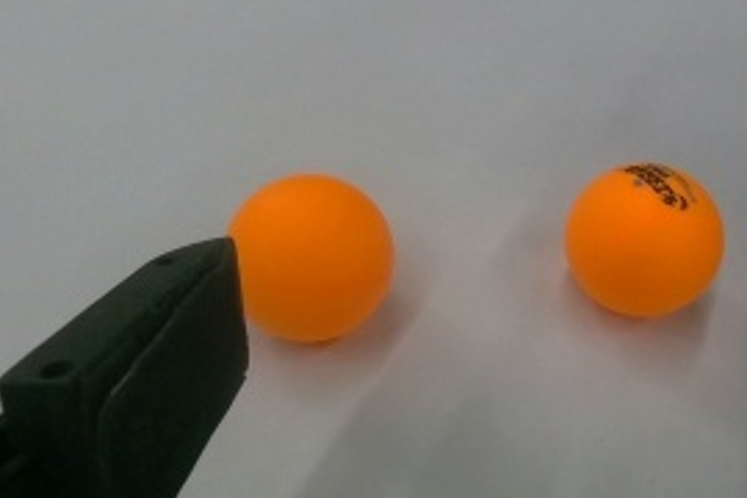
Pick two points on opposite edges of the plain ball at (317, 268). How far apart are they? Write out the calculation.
Physical size ~ 3.9 cm
Opposite edges: (298, 174), (332, 339)
Size in the image = sqrt((332 - 298)**2 + (339 - 174)**2) = 168 px
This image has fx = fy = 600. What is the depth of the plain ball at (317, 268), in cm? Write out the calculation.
Depth = focal length * physical size / size in the image = 600 * 3.9 / 168 = 13.9 cm
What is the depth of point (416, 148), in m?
0.210
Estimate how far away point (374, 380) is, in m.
0.145
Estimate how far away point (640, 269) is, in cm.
14.2
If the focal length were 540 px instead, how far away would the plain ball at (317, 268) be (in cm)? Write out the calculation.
Depth = focal length * physical size / size in the image = 540 * 3.9 / 168 = 12.5 cm
